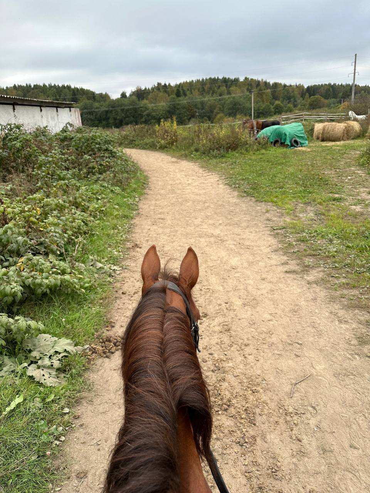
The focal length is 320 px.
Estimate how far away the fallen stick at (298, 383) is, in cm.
260.6
